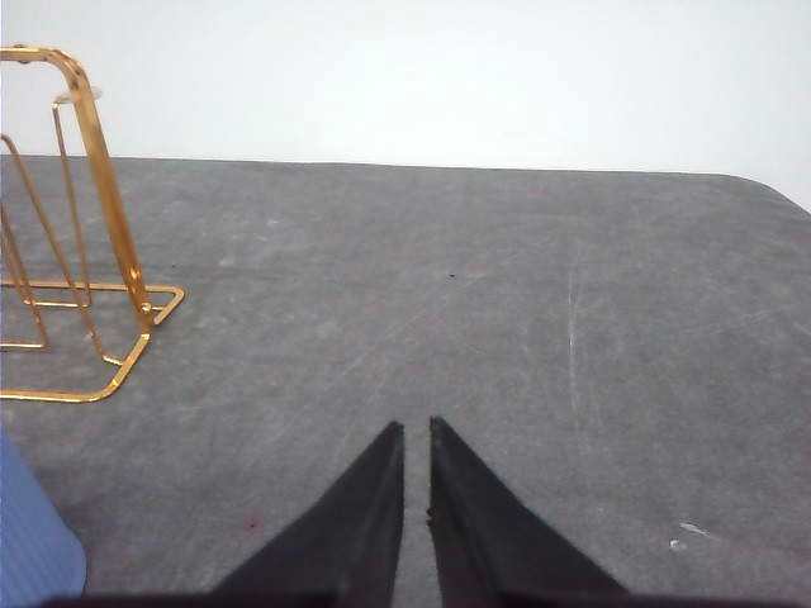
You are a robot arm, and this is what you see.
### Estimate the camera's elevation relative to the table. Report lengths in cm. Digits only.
21

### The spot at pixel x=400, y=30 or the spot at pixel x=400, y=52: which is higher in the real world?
spot at pixel x=400, y=30

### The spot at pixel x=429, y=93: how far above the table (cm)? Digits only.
8

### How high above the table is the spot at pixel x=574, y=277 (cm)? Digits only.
0

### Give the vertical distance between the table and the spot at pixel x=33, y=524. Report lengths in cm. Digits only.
4

